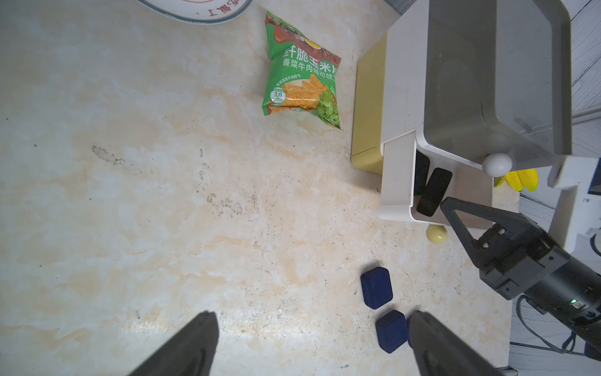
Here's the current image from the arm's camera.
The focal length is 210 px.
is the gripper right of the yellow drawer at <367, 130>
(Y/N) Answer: N
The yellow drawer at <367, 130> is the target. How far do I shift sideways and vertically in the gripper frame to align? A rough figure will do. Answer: 0.10 m right and 0.03 m up.
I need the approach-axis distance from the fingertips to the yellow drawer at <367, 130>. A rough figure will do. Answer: 0.29 m forward.
